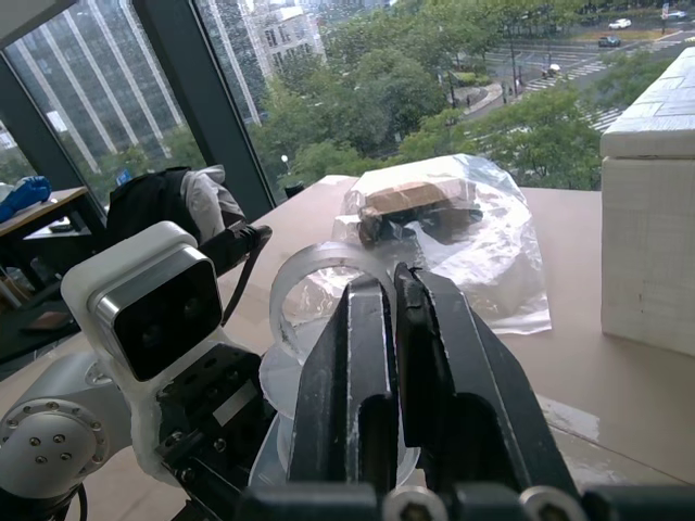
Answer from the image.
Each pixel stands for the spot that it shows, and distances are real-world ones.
Pixel 368,505 lies at a distance from pixel 649,115 of about 339 millimeters.
Looking at pixel 673,315 and pixel 108,261, the one further back is pixel 673,315.
Pixel 598,431 lies at roughly 278 millimeters from the camera.
Between pixel 368,505 and pixel 289,275, the one that lies farther from the camera is pixel 289,275.
The vector from pixel 598,431 to pixel 375,208 has a length of 325 millimeters.
